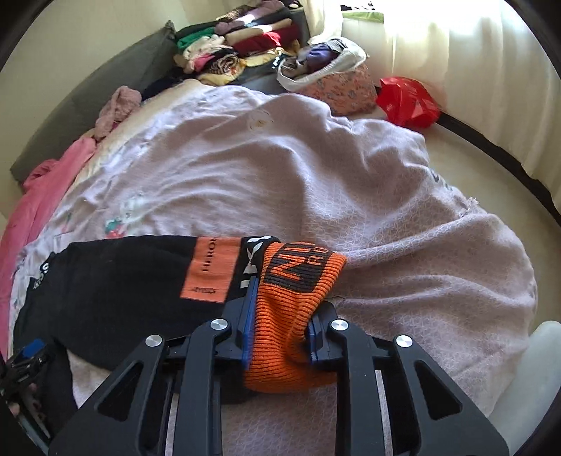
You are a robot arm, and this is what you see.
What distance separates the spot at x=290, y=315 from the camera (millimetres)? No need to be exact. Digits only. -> 89
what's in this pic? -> A black and orange garment lies on a rumpled pale mauve sheet in front of the black gripper fingers, with a pile of folded clothes at the back.
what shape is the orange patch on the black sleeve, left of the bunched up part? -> roughly rectangular
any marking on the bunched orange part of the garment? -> Yes, it has black stripes or lettering across its upper part.
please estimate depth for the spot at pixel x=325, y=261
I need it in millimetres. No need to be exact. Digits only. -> 101
